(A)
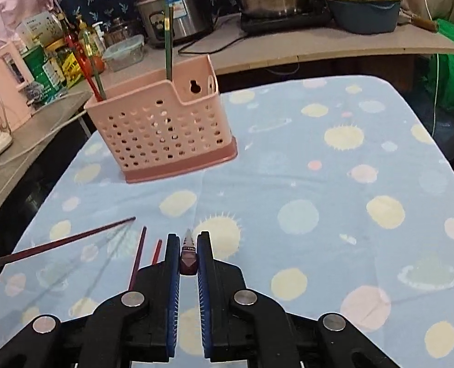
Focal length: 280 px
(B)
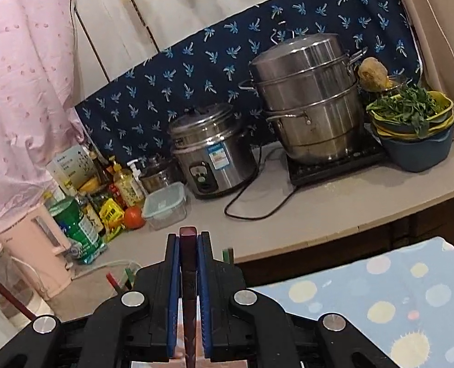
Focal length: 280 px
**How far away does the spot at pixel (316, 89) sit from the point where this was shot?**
25.5 in

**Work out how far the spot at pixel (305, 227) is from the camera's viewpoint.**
24.5 in

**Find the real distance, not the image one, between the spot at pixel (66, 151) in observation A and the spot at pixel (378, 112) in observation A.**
31.4 in

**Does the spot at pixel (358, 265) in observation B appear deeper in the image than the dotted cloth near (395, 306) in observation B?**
yes

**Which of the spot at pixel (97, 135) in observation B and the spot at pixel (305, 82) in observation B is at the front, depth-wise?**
the spot at pixel (305, 82) in observation B

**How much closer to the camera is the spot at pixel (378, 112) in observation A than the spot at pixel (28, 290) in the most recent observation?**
7.6 in

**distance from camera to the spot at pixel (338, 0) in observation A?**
23.4 in

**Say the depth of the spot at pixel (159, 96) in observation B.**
42.8 in

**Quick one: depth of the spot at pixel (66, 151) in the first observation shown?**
29.4 in

